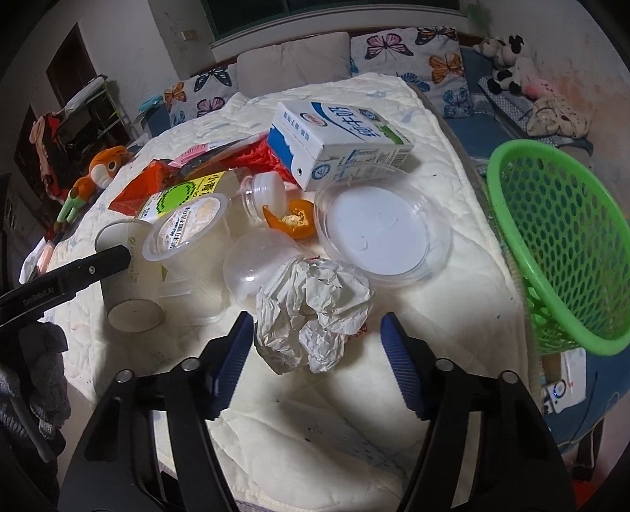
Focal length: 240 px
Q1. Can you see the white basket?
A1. No

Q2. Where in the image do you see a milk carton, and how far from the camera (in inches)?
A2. (339, 138), 5.6 inches

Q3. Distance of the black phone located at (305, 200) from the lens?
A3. Can't see any black phone

